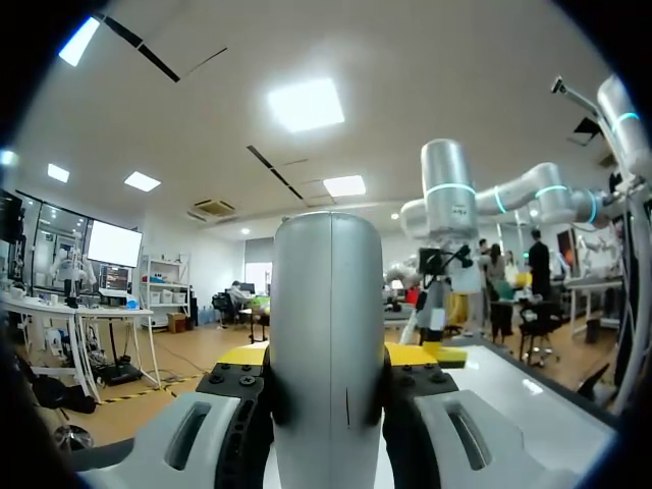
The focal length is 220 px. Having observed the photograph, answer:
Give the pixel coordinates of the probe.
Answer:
(328, 285)

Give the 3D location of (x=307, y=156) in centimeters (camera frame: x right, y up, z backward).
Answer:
(-31.0, 123.7, -257.6)

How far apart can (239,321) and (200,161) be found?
12.509ft

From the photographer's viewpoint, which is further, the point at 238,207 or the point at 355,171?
the point at 238,207

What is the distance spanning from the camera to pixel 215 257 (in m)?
5.00

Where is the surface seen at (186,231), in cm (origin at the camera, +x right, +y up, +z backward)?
(-343.3, 49.0, -429.4)

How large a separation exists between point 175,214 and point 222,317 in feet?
8.73

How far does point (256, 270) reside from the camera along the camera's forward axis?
548.3 centimetres

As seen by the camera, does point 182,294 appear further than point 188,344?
Yes

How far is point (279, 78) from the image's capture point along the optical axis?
135.7cm

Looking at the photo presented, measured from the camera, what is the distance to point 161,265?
3.58m

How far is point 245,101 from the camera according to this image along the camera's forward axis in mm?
1541

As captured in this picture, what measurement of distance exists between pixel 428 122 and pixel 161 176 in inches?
147.79

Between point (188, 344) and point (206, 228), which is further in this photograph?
point (206, 228)

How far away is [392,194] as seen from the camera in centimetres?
368.5

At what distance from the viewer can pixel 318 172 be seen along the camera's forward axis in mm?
2981

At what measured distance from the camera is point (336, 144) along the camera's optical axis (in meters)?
2.35

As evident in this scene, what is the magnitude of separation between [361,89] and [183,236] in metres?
4.71
